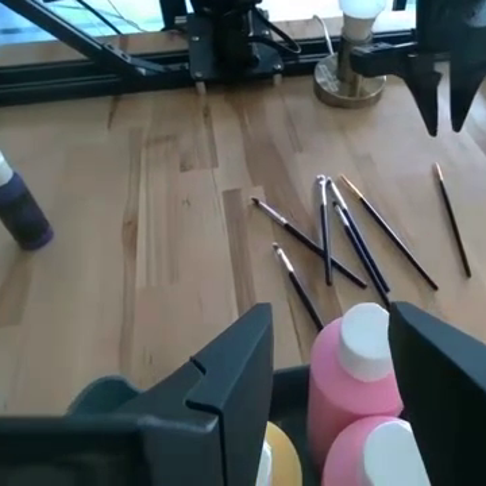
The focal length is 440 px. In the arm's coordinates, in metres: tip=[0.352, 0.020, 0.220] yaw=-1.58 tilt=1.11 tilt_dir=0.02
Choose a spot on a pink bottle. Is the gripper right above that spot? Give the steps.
Pink bottle: at (355, 363)
Where the gripper would land: (332, 443)
Error right in the image ≈ 0.010 m
Error up in the image ≈ 0.024 m
Image right, in the arm's axes = (cos(yaw), sin(yaw)) = (cos(-1.58), sin(-1.58)) = (-0.009, -1.000)
Image up, in the arm's axes = (-sin(yaw), cos(yaw)) = (1.000, -0.009)
Move = error right × image right + error up × image up = 0.010 × (-0.009, -1.000) + 0.024 × (1.000, -0.009) = (0.024, -0.010) m
Goal = tip + move = (0.352, 0.020) + (0.024, -0.010) = (0.376, 0.010) m
Length of the move = √(0.024² + (-0.010)²) = 0.026 m
Lined up (within 0.02 m)? 0.026 ≥ 0.02, so no
